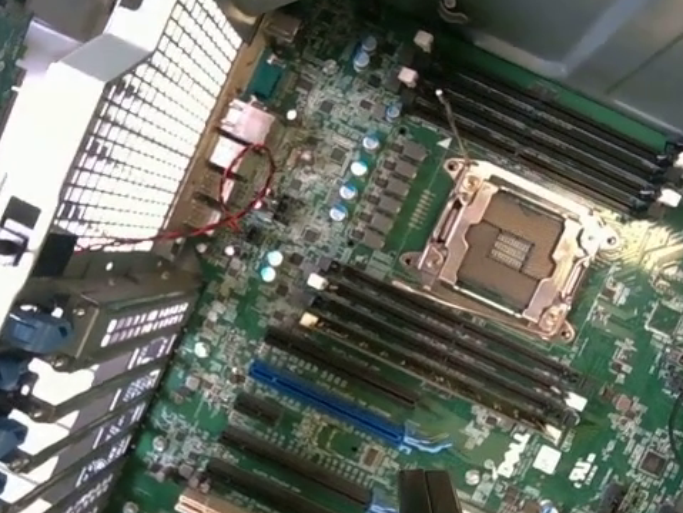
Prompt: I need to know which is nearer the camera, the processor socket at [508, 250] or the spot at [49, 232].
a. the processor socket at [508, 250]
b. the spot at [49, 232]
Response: b. the spot at [49, 232]

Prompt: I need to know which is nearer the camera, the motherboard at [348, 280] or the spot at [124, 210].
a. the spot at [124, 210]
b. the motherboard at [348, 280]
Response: a. the spot at [124, 210]

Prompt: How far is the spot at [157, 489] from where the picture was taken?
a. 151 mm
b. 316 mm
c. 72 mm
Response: b. 316 mm

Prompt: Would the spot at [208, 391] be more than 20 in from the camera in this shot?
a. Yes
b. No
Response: b. No

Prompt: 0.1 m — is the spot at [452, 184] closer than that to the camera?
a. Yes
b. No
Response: b. No

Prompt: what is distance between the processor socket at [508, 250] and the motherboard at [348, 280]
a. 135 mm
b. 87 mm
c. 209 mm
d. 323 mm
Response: b. 87 mm

